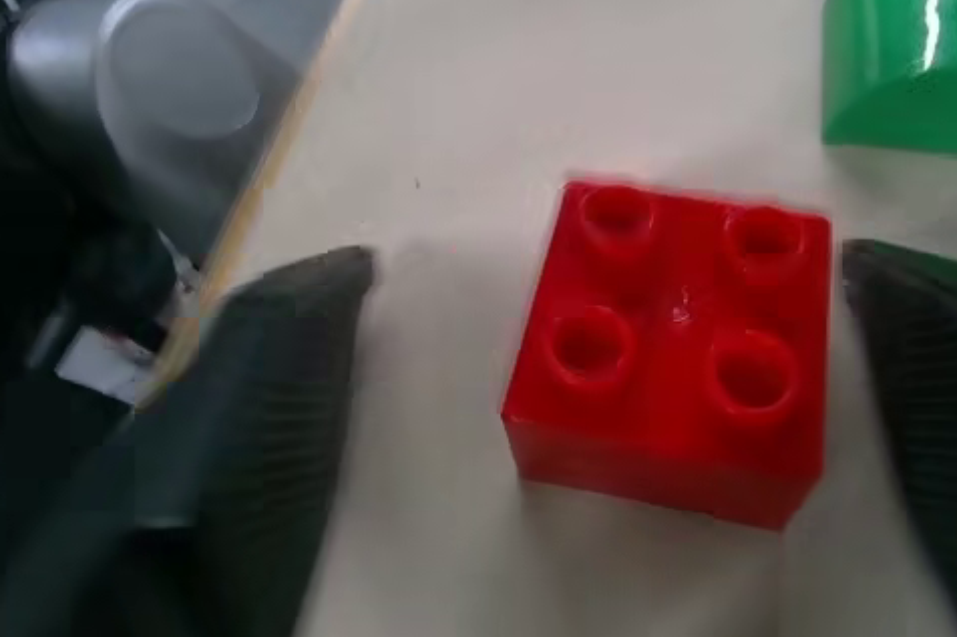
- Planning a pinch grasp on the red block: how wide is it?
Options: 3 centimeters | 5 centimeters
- 3 centimeters
